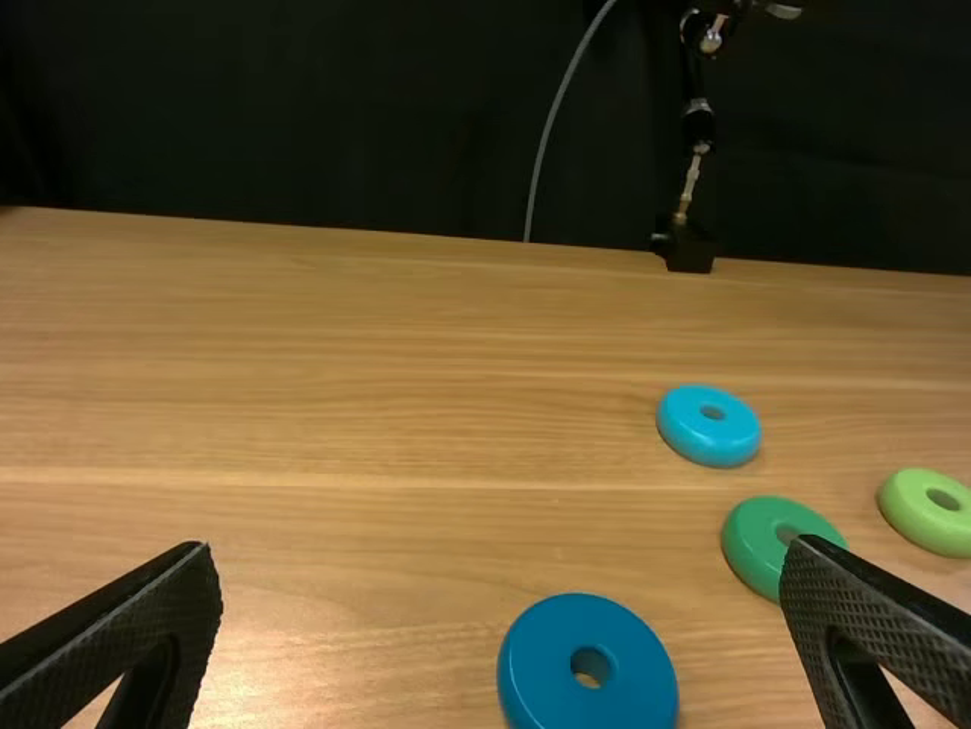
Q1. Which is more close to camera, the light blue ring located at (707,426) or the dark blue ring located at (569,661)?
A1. dark blue ring

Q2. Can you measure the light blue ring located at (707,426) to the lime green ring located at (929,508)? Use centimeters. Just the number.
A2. 11.6

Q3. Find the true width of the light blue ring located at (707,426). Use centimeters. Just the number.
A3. 6.0

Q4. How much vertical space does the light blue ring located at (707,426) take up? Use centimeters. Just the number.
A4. 2.1

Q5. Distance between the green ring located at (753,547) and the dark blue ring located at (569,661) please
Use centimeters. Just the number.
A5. 11.1

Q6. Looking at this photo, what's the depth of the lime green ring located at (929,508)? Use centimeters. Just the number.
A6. 30.6

